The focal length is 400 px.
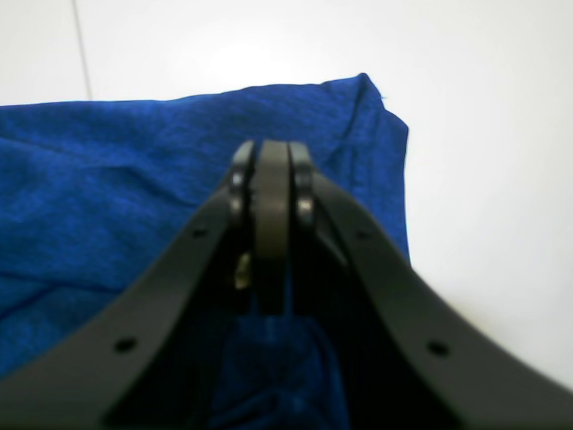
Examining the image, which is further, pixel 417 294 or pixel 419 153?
pixel 419 153

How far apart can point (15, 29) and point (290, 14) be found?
12.1 cm

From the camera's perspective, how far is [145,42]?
0.172m

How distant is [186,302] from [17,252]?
0.370 feet

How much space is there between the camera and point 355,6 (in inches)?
6.98

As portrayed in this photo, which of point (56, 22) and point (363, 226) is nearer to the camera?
point (363, 226)

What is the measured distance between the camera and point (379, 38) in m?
0.177

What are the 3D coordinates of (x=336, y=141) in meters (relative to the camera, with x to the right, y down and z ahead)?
(0.020, -0.029, 0.156)

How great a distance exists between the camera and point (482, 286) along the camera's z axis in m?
0.173

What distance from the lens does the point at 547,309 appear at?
174 millimetres

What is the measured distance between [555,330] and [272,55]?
0.567 ft

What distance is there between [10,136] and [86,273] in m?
0.061

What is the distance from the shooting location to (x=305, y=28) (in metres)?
0.175

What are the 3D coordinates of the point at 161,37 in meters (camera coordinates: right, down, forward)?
(-0.055, -0.079, 0.172)

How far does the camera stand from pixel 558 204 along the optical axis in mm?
177

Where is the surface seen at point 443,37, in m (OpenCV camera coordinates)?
(0.071, -0.081, 0.179)

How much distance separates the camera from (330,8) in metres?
0.177

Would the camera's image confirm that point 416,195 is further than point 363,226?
Yes

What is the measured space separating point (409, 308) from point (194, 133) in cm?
11.4

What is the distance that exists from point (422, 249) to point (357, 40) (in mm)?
97

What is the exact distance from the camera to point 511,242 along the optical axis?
175 millimetres
